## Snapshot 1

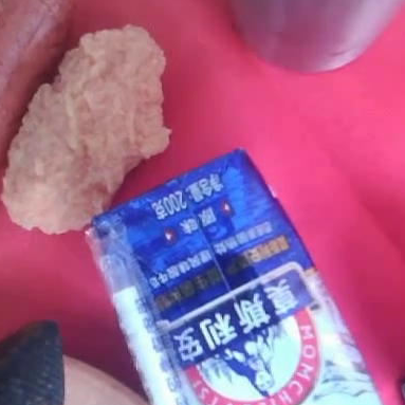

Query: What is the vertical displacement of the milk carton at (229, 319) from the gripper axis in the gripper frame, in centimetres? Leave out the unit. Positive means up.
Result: +0.7
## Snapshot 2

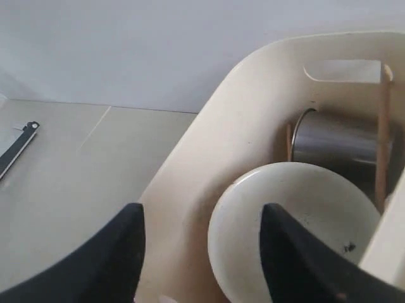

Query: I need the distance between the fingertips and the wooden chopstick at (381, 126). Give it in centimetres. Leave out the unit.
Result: 22.0
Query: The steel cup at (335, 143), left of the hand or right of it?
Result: right
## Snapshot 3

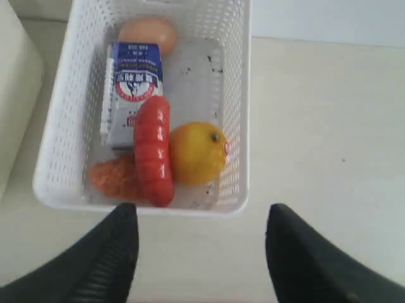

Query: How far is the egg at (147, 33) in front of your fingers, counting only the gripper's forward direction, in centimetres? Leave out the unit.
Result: 21.8
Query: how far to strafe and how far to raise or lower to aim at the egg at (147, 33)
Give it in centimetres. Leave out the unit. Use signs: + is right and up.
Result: (-5.1, +6.4)
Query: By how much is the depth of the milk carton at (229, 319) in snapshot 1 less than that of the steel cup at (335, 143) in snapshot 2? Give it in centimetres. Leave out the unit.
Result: 16.2
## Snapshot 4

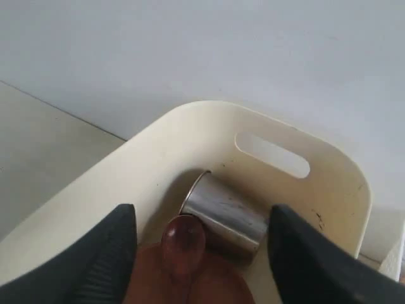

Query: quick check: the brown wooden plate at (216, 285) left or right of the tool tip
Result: right
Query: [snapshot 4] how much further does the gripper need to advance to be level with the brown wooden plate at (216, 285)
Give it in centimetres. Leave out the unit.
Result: 11.5
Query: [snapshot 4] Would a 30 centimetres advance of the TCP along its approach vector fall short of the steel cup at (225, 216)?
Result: Nope
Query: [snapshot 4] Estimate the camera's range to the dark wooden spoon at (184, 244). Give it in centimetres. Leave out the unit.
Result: 28.7
